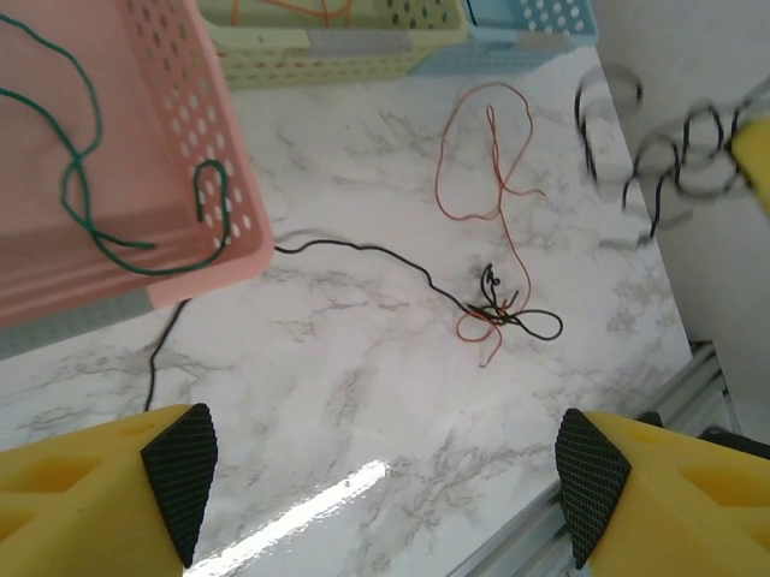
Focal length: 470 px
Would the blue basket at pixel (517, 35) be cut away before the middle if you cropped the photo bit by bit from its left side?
no

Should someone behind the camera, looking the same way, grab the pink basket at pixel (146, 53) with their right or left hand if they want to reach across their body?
right

